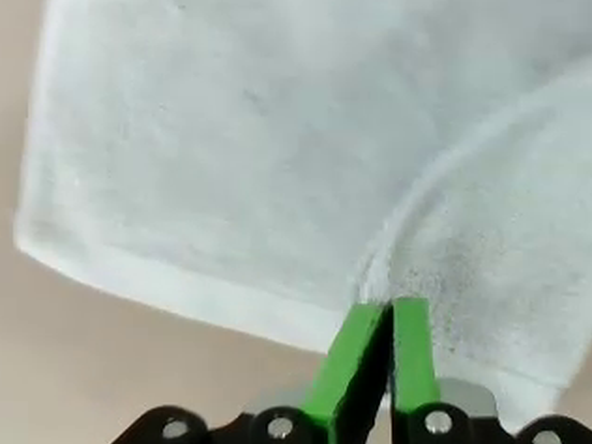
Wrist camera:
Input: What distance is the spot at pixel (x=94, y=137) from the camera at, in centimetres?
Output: That's 26.3 cm.
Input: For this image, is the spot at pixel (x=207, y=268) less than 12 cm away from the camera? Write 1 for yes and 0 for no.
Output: 0
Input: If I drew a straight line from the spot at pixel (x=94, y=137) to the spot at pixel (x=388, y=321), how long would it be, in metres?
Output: About 0.162 m.
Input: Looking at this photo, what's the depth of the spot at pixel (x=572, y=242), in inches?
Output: That's 8.7 in.
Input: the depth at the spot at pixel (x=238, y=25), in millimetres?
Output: Close to 239 mm.
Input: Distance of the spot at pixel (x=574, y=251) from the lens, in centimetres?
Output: 22.2 cm, roughly.
